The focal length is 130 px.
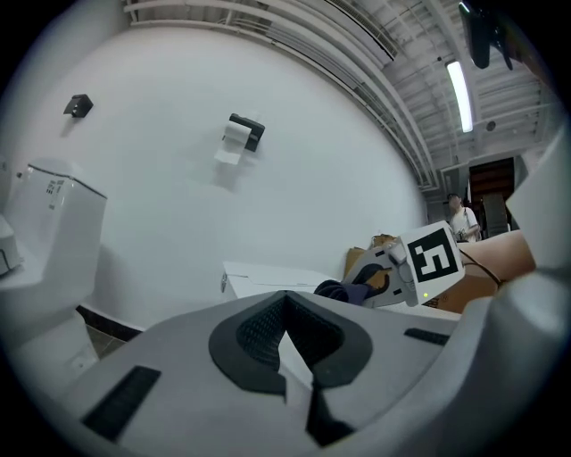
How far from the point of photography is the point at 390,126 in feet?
5.339

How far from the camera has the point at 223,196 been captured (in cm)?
53.8

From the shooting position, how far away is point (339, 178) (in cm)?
88.0

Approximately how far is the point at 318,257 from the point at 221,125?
871 mm

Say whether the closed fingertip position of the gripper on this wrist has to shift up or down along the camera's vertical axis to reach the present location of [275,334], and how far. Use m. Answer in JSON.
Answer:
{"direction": "down", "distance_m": 0.023}

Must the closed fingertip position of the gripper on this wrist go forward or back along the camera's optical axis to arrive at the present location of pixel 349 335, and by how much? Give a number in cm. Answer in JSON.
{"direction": "back", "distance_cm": 6.3}

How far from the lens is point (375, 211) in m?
1.089

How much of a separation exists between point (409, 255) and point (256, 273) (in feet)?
1.055

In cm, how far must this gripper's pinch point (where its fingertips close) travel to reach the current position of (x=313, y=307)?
3.4

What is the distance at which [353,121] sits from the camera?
111.3 cm

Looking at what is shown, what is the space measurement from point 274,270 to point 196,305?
386 mm

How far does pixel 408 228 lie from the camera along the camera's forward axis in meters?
1.597

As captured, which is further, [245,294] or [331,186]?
[331,186]

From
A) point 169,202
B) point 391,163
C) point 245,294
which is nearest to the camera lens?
point 245,294

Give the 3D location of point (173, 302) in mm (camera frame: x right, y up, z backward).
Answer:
(-459, -307, -414)

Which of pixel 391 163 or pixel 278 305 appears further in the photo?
pixel 391 163

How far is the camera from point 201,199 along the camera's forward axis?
49.6 cm

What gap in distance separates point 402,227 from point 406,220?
0.243 meters

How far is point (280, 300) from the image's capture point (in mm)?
94

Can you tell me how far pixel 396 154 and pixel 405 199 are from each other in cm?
78.5

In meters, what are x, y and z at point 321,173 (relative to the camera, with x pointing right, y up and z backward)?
(0.227, 0.341, -0.803)

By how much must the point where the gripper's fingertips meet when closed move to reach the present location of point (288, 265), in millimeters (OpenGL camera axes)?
(6, -137, -546)

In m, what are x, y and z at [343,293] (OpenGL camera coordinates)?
(0.083, -0.096, -0.175)

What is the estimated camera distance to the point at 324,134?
86.1 centimetres

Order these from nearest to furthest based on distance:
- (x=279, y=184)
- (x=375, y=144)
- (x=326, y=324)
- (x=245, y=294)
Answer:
1. (x=326, y=324)
2. (x=245, y=294)
3. (x=279, y=184)
4. (x=375, y=144)

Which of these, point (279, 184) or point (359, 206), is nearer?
point (279, 184)

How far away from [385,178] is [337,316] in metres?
1.795
